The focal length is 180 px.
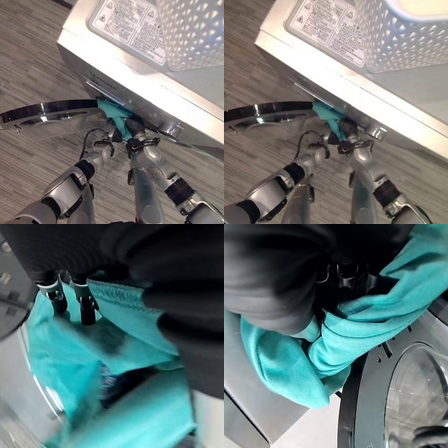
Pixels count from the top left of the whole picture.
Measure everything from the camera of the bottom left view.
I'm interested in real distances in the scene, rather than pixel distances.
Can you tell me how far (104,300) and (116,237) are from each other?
47mm

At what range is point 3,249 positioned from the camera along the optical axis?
152 mm

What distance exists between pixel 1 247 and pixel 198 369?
170 mm

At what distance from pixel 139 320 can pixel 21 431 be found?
14.84 inches

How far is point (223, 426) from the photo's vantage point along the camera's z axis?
8.3 cm

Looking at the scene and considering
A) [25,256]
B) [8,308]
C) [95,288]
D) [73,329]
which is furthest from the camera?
[8,308]

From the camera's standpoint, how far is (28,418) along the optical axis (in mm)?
321

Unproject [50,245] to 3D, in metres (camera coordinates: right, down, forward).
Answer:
(-0.026, -0.037, 0.078)

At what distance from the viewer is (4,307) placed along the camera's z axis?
0.630ft

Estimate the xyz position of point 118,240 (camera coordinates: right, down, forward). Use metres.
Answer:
(0.002, -0.032, 0.064)

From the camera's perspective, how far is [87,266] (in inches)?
3.42

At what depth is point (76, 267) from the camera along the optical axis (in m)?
0.089

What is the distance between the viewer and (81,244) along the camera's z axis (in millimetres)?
74

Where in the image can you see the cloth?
(89,371)

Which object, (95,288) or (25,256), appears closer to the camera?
(25,256)

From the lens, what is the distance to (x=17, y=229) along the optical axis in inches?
2.75

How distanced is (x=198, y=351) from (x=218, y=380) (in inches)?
0.68

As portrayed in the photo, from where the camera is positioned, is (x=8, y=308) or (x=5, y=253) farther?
(x=8, y=308)
